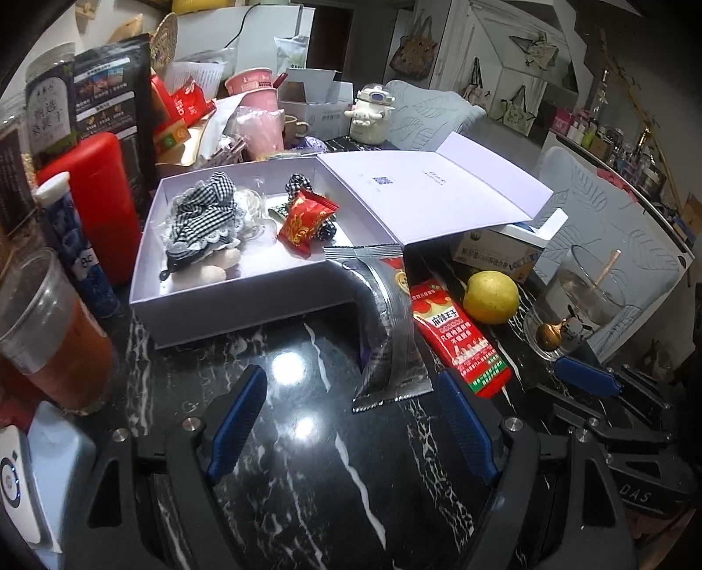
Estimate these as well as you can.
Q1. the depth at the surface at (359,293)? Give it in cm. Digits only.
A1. 18.7

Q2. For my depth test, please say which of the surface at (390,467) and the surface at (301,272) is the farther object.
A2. surface at (301,272)

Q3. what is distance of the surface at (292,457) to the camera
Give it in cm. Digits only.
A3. 15.3

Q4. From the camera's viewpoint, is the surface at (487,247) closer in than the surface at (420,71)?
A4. Yep

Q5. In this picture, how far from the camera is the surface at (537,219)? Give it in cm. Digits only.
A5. 29.5

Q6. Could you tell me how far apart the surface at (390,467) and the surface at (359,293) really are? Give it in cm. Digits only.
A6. 12.5

